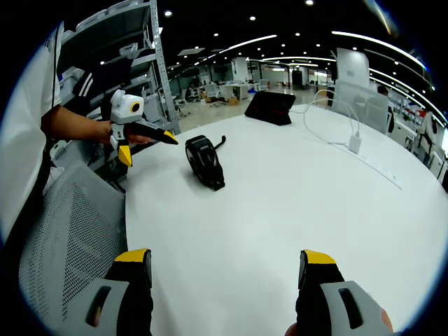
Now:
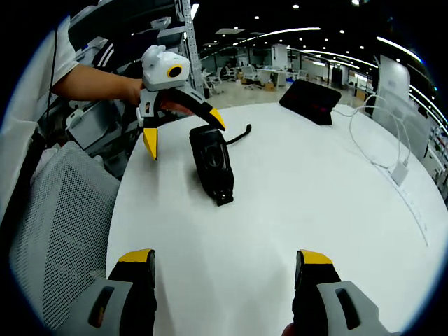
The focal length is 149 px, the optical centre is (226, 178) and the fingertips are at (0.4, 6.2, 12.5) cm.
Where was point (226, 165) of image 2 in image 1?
[216, 161]
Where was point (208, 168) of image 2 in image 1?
[204, 163]
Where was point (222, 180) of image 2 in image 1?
[215, 171]
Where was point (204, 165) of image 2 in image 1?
[201, 162]
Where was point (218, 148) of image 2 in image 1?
[209, 149]
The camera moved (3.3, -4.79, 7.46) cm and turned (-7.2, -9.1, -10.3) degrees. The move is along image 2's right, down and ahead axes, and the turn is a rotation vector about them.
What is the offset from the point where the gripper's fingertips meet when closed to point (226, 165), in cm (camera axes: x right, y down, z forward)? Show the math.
Same point in image 1: (216, 161)
Lens distortion: small
Corrected for the turn = (216, 161) rotated by (7.2, 9.1, 10.3) degrees = (245, 142)
Shift in y = 142 - 165 = -23 px
Pixels from centre = 142 - 178 = -36 px
Depth = (focal length * move down - pixels from centre * move ahead) / shift = (149 * (-4.79) - (-36) * 7.46) / (-23) = (-713.71 - (-268.56)) / (-23) = -445.15 / (-23) = 19.4 cm
Right of the camera = (x - centre x) * depth / focal length = (226 - 226) * 19.4 / 149 = 0.0 cm
Down from the camera = (y - centre y) * depth / focal length = (165 - 178) * 19.4 / 149 = -1.7 cm
From the fingertips = (right, down, depth) - fingertips = (0.0, -1.7, 19.4) - (0.4, 6.2, 12.5) = (-0.4, -7.9, 6.9) cm
If I closed now, would that point be between the fingertips? no
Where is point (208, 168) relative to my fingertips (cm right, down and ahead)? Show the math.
Same point in image 1: (204, 163)
Lens distortion: small
Corrected for the turn = (204, 163) rotated by (7.2, 9.1, 10.3) degrees = (232, 142)
Shift in y = 142 - 168 = -26 px
Pixels from centre = 142 - 178 = -36 px
Depth = (focal length * move down - pixels from centre * move ahead) / shift = (149 * (-4.79) - (-36) * 7.46) / (-26) = (-713.71 - (-268.56)) / (-26) = -445.15 / (-26) = 17.1 cm
Right of the camera = (x - centre x) * depth / focal length = (208 - 226) * 17.1 / 149 = -2.1 cm
Down from the camera = (y - centre y) * depth / focal length = (168 - 178) * 17.1 / 149 = -1.1 cm
From the fingertips = (right, down, depth) - fingertips = (-2.1, -1.1, 17.1) - (0.4, 6.2, 12.5) = (-2.5, -7.3, 4.6) cm
If I closed now, would that point be between the fingertips? no
